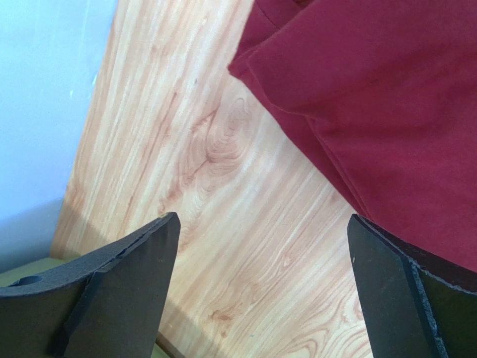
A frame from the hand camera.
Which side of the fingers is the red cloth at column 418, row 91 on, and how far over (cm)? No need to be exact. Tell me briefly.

Something like 8 cm to the right.

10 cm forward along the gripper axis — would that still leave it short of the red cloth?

no

